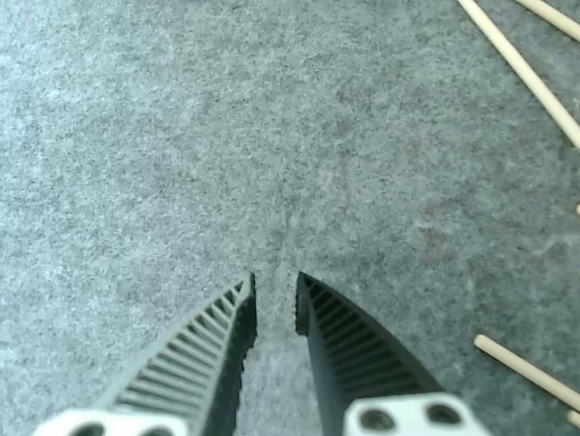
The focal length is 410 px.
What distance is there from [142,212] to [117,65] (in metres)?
0.09

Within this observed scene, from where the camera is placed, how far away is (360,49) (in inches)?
8.29

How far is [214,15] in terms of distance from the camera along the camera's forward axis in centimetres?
22.9

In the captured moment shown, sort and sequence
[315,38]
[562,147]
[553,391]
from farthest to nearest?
[315,38]
[562,147]
[553,391]

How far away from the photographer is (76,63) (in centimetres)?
23.2

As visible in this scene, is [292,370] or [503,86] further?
[503,86]

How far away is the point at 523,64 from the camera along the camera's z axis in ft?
0.63

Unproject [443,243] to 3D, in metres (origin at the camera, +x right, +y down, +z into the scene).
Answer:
(0.068, 0.011, 0.181)

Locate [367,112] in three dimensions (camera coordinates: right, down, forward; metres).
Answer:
(0.038, -0.051, 0.201)

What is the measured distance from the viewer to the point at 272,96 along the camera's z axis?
210 millimetres

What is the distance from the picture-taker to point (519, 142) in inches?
7.43

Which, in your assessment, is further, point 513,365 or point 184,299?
point 184,299

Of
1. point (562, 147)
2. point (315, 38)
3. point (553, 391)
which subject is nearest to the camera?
point (553, 391)

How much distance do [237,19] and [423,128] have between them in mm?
117

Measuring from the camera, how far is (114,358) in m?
0.19

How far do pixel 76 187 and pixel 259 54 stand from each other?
0.12m

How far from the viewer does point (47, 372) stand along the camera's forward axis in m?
0.19

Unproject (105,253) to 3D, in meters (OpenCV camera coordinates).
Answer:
(-0.090, 0.017, 0.201)

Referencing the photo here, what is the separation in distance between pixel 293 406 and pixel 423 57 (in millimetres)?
174

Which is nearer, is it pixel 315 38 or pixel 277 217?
pixel 277 217

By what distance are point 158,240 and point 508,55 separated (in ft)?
0.62

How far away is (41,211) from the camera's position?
21.2cm

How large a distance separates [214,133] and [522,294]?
159 mm
